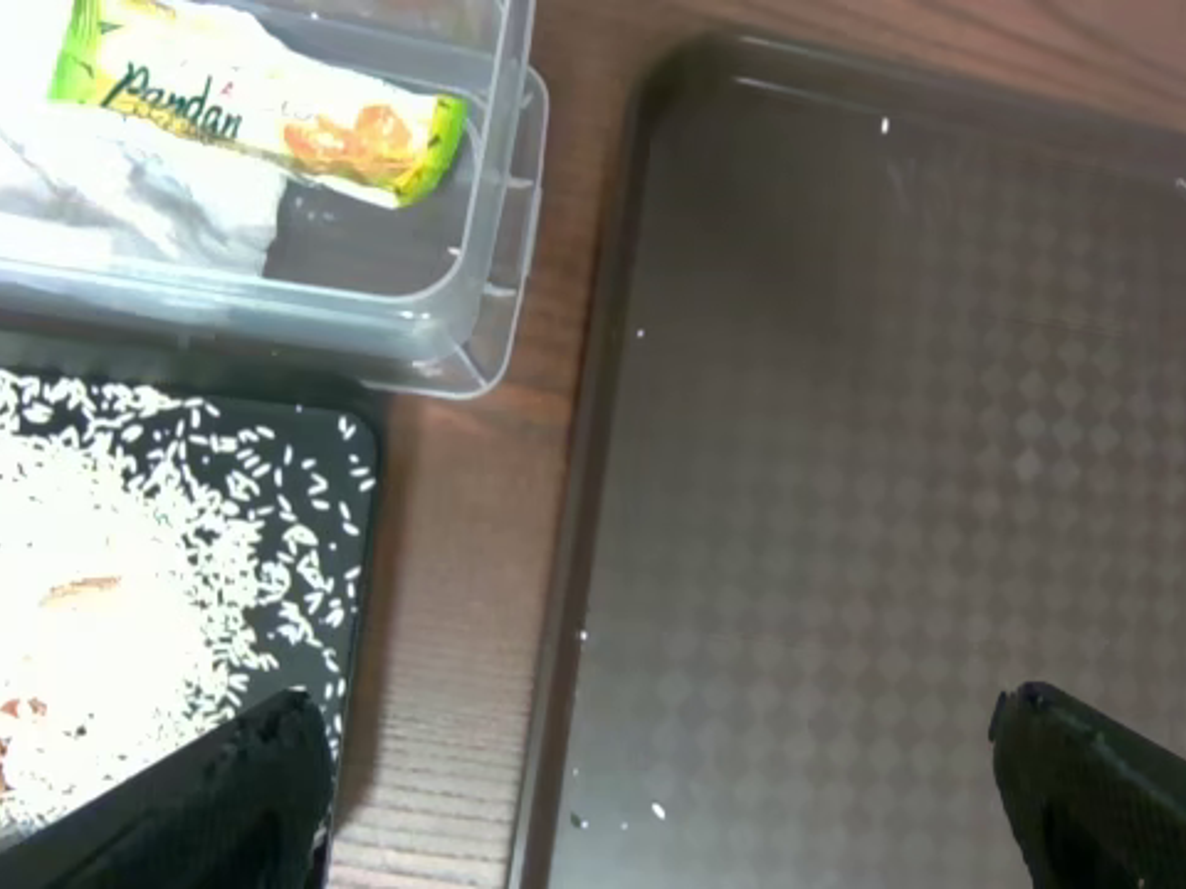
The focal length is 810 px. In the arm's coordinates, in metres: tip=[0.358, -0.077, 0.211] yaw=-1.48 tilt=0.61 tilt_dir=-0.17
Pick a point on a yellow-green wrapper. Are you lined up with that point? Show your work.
Yellow-green wrapper: at (255, 100)
Spot straight below the gripper: (552, 609)
Gap right in the image ≈ -0.115 m
Gap up in the image ≈ 0.184 m
Image right, in the arm's axes = (cos(yaw), sin(yaw)) = (cos(-1.48), sin(-1.48)) = (0.091, -0.996)
Image up, in the arm's axes = (-sin(yaw), cos(yaw)) = (0.996, 0.091)
Move = gap right × image right + gap up × image up = -0.115 × (0.091, -0.996) + 0.184 × (0.996, 0.091) = (0.173, 0.131) m
New position = tip + move = (0.358, -0.077) + (0.173, 0.131) = (0.531, 0.054) m
Distance to move = √(0.173² + 0.131²) = 0.217 m
Lined up (within 0.02 m)? 0.217 ≥ 0.02, so no
